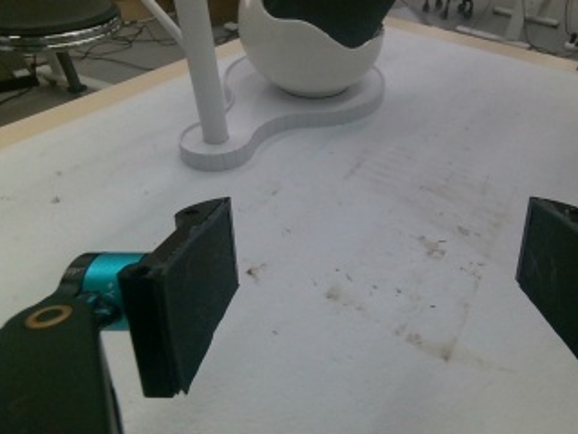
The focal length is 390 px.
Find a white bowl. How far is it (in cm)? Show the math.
Pixel: (297, 56)
Endpoints: (241, 38), (367, 70)
Size in pixels = √((367 − 241)² + (70 − 38)²) = 130 px
True size ≈ 11.6 cm
Distance from the camera = focal length × true size / size in pixels = 390 × 11.6 / 130 = 34.8 cm
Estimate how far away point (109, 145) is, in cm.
32.6
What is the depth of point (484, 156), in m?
0.349
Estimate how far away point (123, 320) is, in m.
0.075
